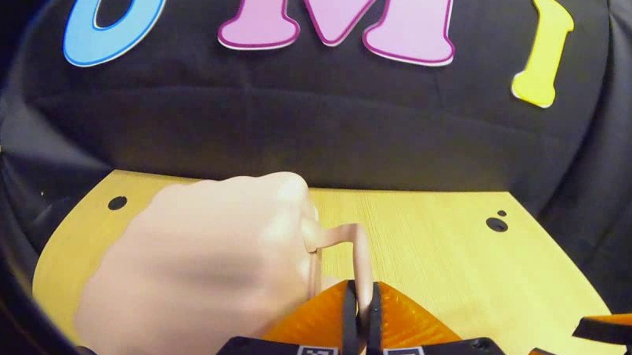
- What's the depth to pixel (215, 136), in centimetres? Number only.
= 41.7
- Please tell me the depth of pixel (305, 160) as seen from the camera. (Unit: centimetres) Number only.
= 45.8
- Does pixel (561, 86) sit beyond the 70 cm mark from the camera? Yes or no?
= no
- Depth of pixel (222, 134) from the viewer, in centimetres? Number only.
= 41.4
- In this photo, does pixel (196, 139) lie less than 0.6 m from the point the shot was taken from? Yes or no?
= yes
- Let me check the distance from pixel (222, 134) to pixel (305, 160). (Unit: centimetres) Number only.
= 16.1
